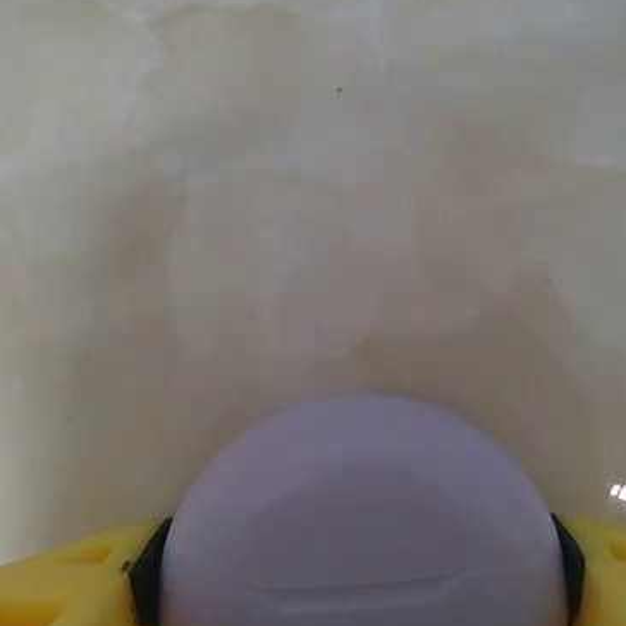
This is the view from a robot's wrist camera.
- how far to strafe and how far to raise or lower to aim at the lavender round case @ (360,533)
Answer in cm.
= 0.0 to the left; 1.7 up
